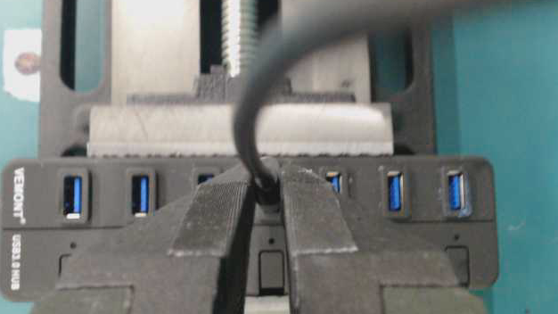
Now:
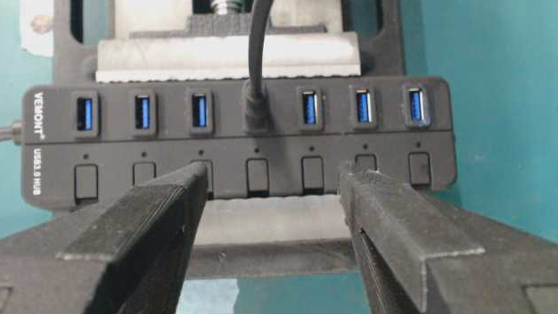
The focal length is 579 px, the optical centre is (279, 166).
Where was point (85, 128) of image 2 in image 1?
[72, 212]
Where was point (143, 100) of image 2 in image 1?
[142, 179]
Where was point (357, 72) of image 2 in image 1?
[389, 151]
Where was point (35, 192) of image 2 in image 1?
[13, 286]
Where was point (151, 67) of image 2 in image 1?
[151, 139]
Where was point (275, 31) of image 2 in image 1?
[296, 99]
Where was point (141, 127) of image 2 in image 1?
[138, 210]
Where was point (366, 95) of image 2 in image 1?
[399, 178]
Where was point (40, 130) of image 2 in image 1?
[20, 213]
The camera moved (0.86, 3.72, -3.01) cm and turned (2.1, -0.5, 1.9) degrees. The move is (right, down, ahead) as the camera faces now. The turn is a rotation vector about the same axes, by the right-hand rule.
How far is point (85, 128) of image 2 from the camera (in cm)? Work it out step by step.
In image 1: (72, 212)
Lens distortion: small
Corrected for the turn = (72, 212) rotated by (-2.1, 0.5, -1.9) degrees = (79, 240)
Parallax in y = 240 − 128 = 112 px
Pixels from centre = 240 − 166 = 74 px
Depth = (focal length × move down − pixels from centre × move ahead) ÷ parallax = (579 × 3.72 − 74 × (-3.01)) ÷ 112 = (2153.88 − (-222.74)) ÷ 112 = 2376.62 ÷ 112 = 21.2 cm
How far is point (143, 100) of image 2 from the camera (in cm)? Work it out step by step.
In image 1: (142, 179)
Lens distortion: small
Corrected for the turn = (142, 179) rotated by (-2.1, 0.5, -1.9) degrees = (148, 205)
Parallax in y = 205 − 100 = 105 px
Pixels from centre = 205 − 166 = 39 px
Depth = (focal length × move down − pixels from centre × move ahead) ÷ parallax = (579 × 3.72 − 39 × (-3.01)) ÷ 105 = (2153.88 − (-117.39)) ÷ 105 = 2271.27 ÷ 105 = 21.6 cm
